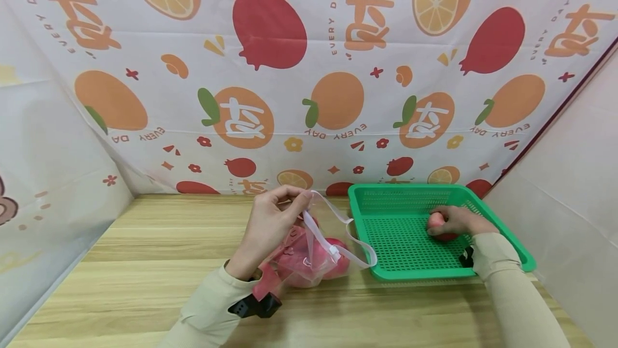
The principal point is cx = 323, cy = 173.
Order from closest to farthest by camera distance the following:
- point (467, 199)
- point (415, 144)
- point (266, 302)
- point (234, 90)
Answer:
1. point (266, 302)
2. point (234, 90)
3. point (415, 144)
4. point (467, 199)

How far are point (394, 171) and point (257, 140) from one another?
376mm

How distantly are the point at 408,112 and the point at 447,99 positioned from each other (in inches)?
3.61

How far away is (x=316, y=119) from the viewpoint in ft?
1.591

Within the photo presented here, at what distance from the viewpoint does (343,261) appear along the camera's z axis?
407mm

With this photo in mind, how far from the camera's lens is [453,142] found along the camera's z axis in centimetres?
59.8

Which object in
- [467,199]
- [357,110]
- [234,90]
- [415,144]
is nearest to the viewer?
[234,90]

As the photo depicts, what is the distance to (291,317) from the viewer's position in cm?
41.9

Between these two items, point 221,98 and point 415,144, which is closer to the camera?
point 221,98

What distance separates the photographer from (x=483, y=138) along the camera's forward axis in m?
0.600

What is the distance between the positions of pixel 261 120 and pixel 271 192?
232mm

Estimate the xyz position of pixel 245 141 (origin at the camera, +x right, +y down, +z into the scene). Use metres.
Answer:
(-0.175, -0.079, 0.513)

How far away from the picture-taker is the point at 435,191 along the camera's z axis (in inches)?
25.59

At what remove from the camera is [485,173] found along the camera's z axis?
0.679 metres

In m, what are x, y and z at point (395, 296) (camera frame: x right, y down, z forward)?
(0.149, 0.283, 0.471)

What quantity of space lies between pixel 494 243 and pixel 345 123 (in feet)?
1.256

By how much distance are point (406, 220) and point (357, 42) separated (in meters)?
0.500

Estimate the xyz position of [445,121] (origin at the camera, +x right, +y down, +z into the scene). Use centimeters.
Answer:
(29.2, -13.7, 54.7)

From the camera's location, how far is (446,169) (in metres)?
0.671

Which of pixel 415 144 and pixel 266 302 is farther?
pixel 415 144

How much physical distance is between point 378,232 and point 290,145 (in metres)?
0.333

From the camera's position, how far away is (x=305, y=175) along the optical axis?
0.618m

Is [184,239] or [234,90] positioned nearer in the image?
[234,90]
